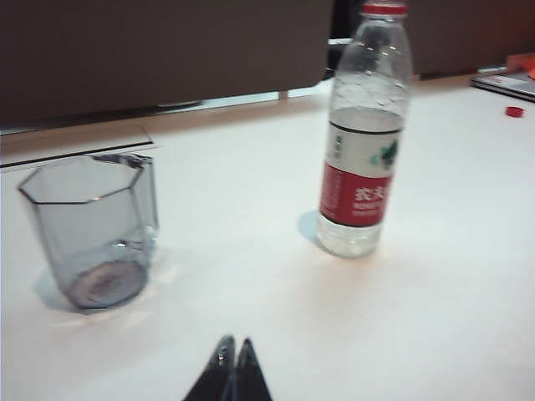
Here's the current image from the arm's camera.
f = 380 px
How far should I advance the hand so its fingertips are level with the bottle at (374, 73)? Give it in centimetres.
22.9 centimetres.
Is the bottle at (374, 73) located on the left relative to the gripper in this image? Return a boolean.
False
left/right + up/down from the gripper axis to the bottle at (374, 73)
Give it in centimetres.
Right 8.1 centimetres, then up 2.6 centimetres.
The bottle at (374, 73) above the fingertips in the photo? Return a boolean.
True.
